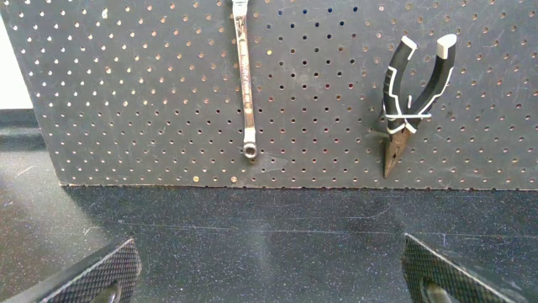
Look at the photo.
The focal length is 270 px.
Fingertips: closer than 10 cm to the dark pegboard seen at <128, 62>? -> No
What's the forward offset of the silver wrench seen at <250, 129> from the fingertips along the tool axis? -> Approx. 24.1 cm
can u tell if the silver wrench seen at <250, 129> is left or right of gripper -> Left
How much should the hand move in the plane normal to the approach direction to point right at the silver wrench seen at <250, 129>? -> 3.1 cm left and 5.1 cm down
